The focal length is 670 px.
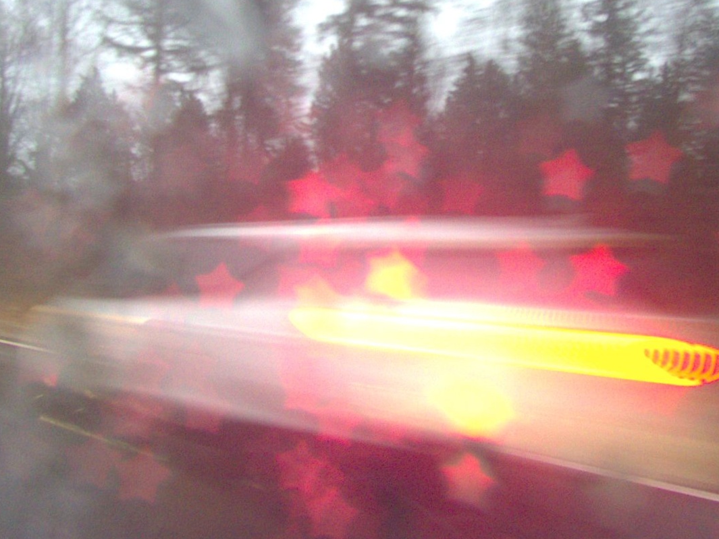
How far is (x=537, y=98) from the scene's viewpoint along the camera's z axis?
54.9 ft

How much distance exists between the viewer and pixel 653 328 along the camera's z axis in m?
19.1

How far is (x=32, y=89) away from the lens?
149ft

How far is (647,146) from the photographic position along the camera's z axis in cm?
272

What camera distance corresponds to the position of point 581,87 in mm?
13676

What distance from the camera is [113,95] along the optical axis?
3346 cm
